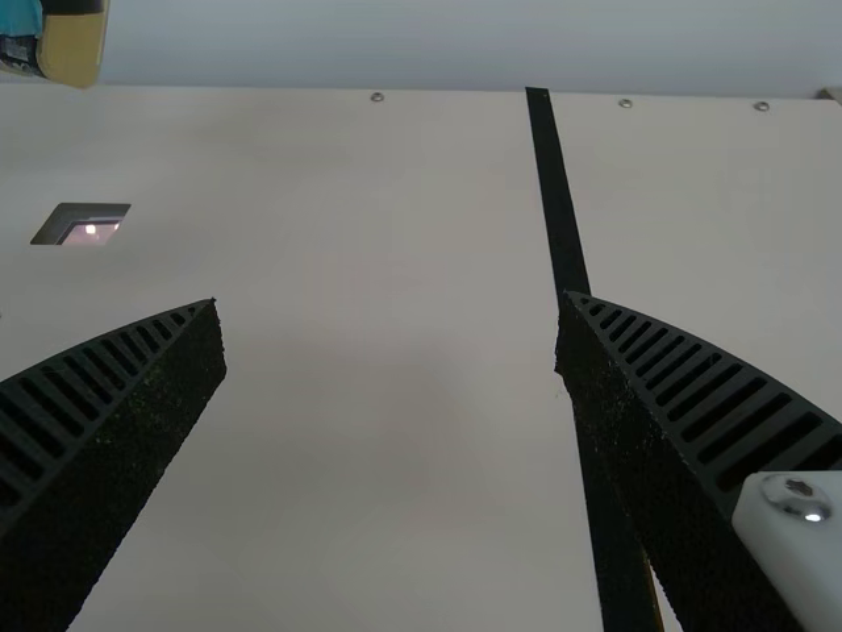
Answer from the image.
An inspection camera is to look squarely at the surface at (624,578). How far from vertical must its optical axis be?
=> 0°
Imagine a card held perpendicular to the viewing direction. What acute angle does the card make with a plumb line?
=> 52°
